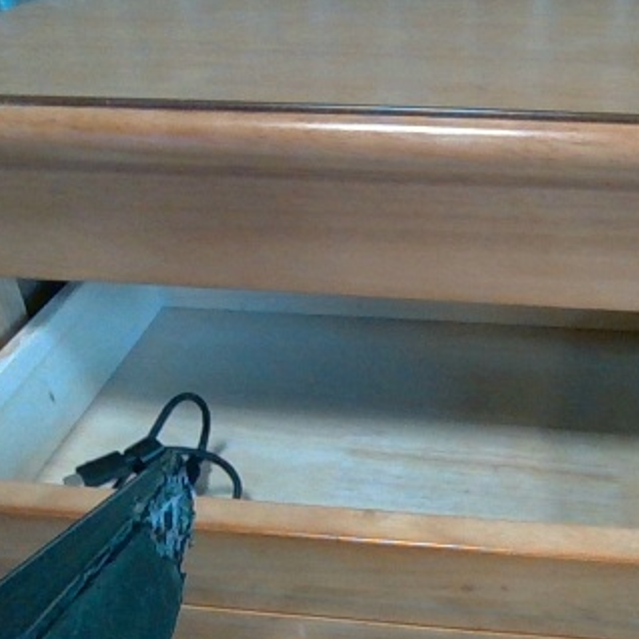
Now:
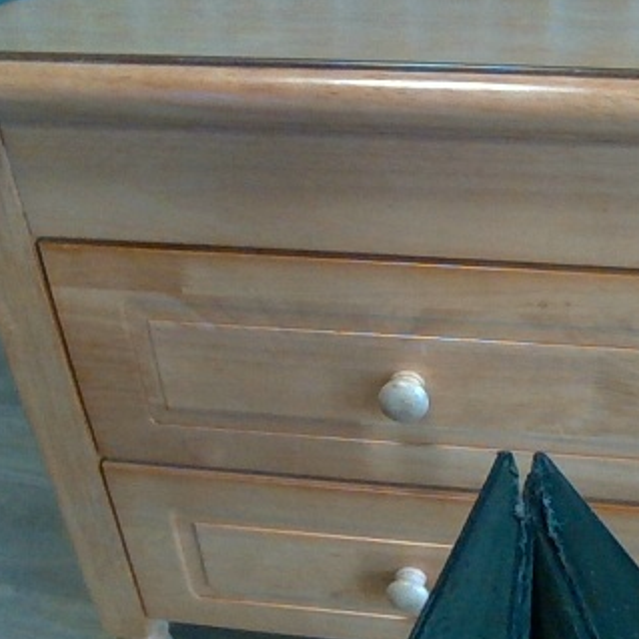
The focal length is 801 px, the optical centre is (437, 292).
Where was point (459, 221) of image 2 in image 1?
[399, 262]
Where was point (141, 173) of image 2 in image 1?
[74, 213]
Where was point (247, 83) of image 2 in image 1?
[175, 126]
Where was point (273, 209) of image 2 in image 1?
[210, 249]
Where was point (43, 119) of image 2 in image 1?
out of view
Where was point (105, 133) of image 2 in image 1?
[35, 174]
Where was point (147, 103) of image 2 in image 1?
[74, 146]
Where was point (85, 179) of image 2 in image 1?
[18, 219]
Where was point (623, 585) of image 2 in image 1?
on the gripper
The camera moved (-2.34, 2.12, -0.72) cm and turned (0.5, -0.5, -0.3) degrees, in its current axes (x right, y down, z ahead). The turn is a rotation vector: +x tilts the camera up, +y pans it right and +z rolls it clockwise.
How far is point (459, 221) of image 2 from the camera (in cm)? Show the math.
Same point in image 1: (399, 262)
Lens distortion: small
Corrected for the turn = (399, 262) rotated by (-0.5, 0.5, 0.3) degrees = (406, 269)
Disparity in x = 406 − 459 = -53 px
Pixels from centre = 406 − 437 = -31 px
Depth = (focal length × move right − pixels from centre × move ahead) / disparity = (801 × (-2.34) − (-31) × (-0.72)) / (-53) = (-1874.34 − 22.32) / (-53) = -1896.66 / (-53) = 35.8 cm
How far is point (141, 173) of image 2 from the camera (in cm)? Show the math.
Same point in image 1: (74, 213)
Lens distortion: small
Corrected for the turn = (74, 213) rotated by (-0.5, 0.5, 0.3) degrees = (83, 218)
Disparity in x = 83 − 141 = -58 px
Pixels from centre = 83 − 437 = -354 px
Depth = (focal length × move right − pixels from centre × move ahead) / disparity = (801 × (-2.34) − (-354) × (-0.72)) / (-58) = (-1874.34 − 254.88) / (-58) = -2129.22 / (-58) = 36.7 cm
